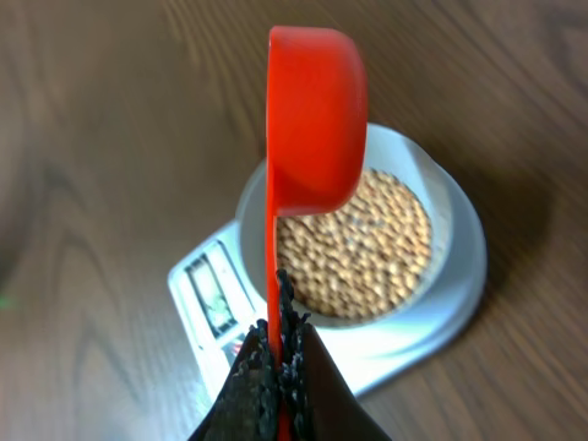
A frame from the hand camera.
Q1. With the spot at (260, 379) as zero, what's the depth of the spot at (529, 119)?
A1. 0.212 metres

Q2. the depth at the spot at (391, 184)?
A2. 0.252 metres

Q3. Which of the spot at (211, 195) and the spot at (442, 263) is the camera farther from?
A3. the spot at (211, 195)

Q4. does the spot at (344, 284) exceed 0.14 metres in distance from the camera
A4. yes

Q5. From this vantage point, how far off is the spot at (380, 251)?
A5. 0.241 metres

